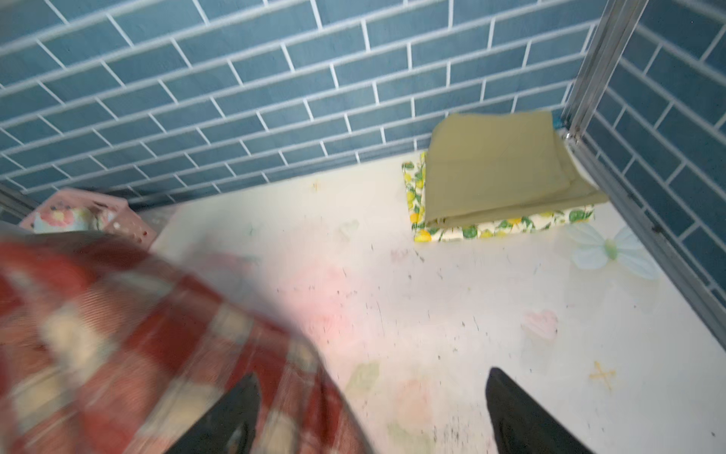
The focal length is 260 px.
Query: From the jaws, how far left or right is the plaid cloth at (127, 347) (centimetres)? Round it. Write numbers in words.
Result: left: eighteen centimetres
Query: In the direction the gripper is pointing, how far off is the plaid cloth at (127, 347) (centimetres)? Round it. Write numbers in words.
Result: eight centimetres
